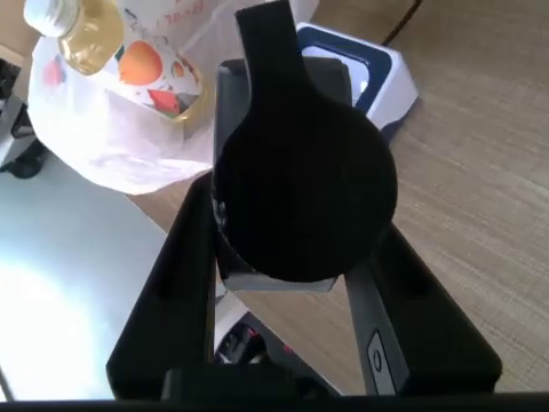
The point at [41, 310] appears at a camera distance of 154 centimeters.
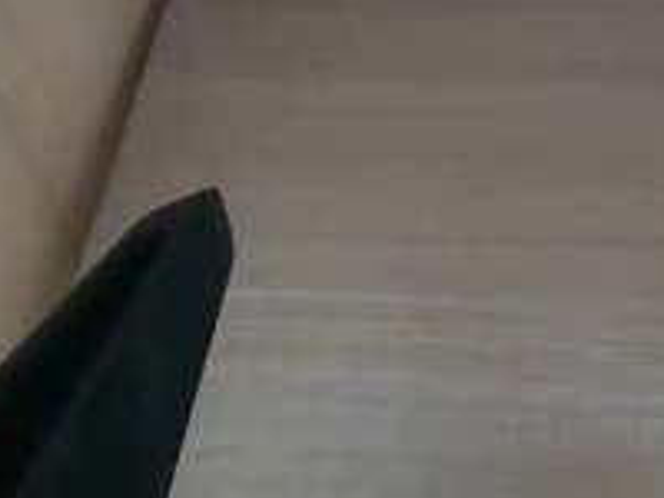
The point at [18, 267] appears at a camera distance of 51 centimeters.
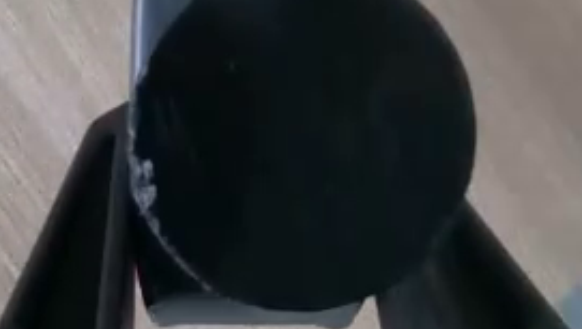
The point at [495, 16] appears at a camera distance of 31 centimeters.
